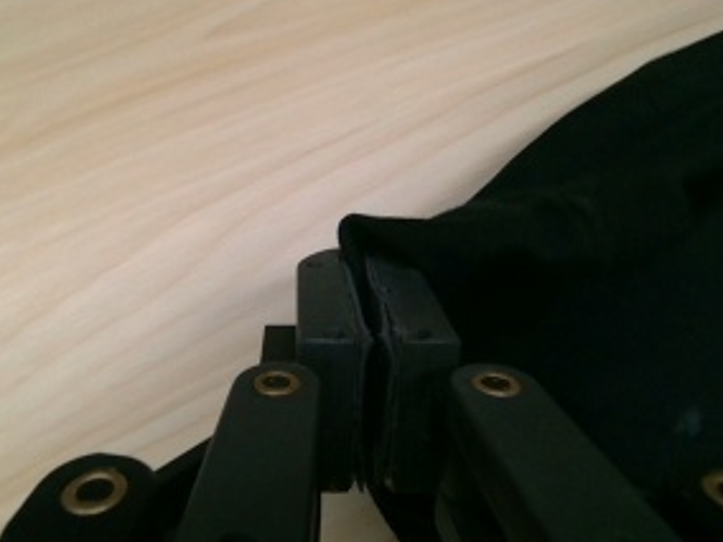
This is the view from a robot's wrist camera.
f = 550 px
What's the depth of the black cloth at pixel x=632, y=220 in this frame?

about 0.167 m

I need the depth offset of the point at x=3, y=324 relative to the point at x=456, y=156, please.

about -0.036 m

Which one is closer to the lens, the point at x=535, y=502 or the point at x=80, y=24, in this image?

the point at x=535, y=502

